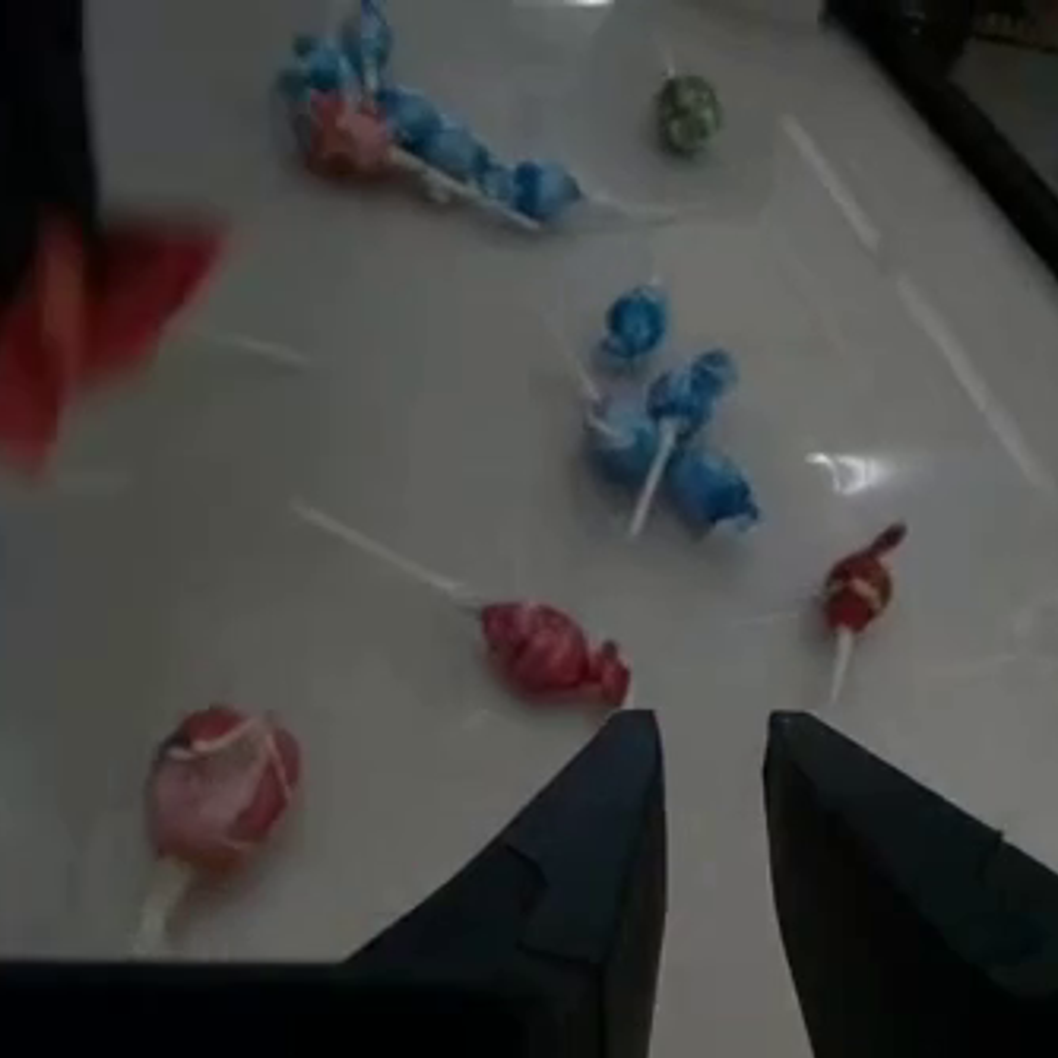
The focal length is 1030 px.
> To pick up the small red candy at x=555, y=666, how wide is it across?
Around 2.0cm across.
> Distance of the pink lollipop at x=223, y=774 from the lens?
The depth is 19.3cm.
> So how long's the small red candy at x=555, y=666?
I'd put the small red candy at x=555, y=666 at 3.2cm.
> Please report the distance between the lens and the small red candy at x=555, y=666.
24.5cm.
